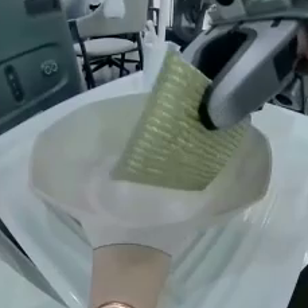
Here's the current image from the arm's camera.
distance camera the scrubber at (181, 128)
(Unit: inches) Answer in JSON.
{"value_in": 5.2}

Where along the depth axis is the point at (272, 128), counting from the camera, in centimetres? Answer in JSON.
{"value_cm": 45.2}

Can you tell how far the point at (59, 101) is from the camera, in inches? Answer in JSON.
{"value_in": 21.7}

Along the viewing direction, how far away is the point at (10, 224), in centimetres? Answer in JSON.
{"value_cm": 19.3}

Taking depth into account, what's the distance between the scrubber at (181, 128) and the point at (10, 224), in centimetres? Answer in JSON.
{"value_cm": 21.7}

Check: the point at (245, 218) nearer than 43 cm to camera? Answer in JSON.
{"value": true}

